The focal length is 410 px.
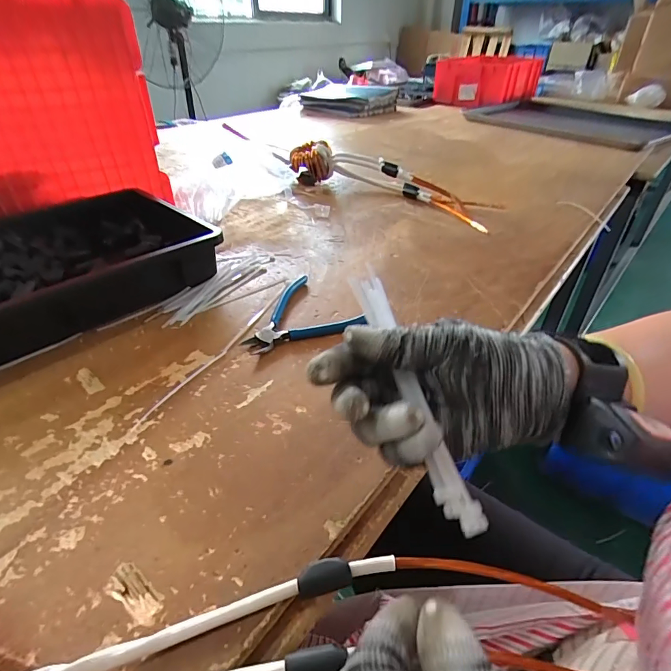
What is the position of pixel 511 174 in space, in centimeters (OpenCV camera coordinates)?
(38.5, -35.2, 88.6)

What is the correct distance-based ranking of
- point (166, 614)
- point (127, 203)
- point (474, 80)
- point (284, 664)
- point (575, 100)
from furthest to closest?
point (575, 100) → point (474, 80) → point (127, 203) → point (166, 614) → point (284, 664)

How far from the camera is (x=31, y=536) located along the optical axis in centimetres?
26.5

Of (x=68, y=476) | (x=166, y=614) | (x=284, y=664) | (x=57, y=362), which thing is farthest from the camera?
(x=57, y=362)

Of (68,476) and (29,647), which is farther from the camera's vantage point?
(68,476)

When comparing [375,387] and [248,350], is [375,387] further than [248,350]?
No

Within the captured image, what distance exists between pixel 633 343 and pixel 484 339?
0.490ft

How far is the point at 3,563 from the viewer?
0.25m

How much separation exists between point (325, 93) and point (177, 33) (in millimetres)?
1110

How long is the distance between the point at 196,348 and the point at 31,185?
378 millimetres

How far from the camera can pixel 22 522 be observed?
0.894 ft

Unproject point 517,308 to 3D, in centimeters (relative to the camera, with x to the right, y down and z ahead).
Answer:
(21.6, -3.2, 48.1)

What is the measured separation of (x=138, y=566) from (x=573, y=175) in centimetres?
101.2

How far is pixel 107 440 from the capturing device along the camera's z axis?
32.6 centimetres

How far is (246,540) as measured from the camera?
264 mm

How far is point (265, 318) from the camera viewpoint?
1.494 feet

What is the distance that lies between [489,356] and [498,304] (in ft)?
0.95

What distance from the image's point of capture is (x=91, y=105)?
21.13 inches

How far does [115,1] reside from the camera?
1.632ft

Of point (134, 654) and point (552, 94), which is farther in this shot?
point (552, 94)

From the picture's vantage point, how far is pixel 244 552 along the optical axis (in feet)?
0.85

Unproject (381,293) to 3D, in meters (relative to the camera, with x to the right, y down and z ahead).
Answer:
(0.030, -0.027, 0.265)

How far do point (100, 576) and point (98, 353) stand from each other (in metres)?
0.23
